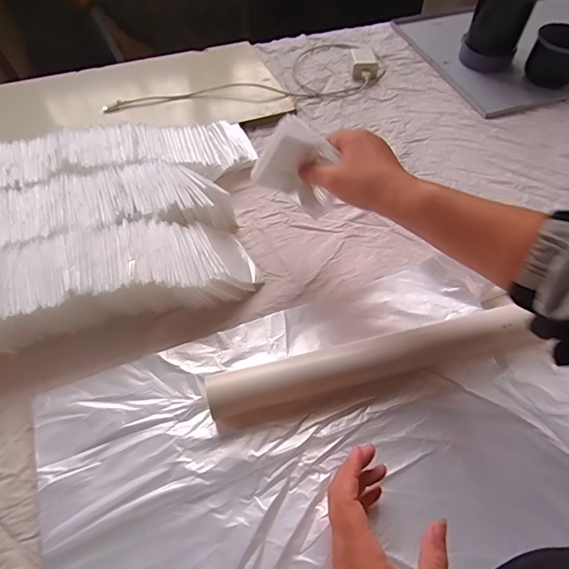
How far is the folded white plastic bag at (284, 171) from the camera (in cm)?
41.6
